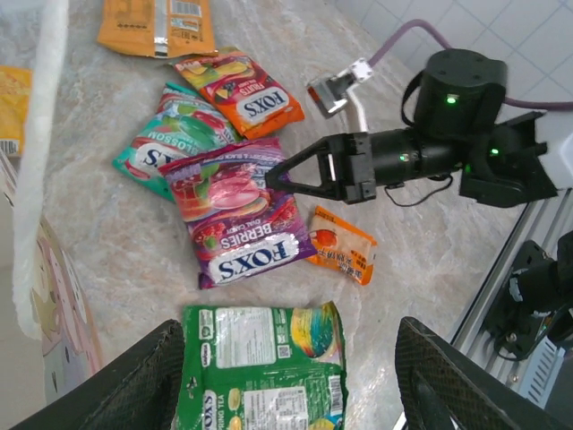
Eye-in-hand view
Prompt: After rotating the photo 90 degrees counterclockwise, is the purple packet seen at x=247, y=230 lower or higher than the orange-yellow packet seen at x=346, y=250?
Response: Lower.

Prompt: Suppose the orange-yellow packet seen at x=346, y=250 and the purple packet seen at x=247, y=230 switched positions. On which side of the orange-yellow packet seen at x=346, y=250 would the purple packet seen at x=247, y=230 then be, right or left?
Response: Right.

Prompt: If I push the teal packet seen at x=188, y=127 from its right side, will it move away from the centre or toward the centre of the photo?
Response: Away from the centre.

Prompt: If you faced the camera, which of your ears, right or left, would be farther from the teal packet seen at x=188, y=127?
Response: Left.

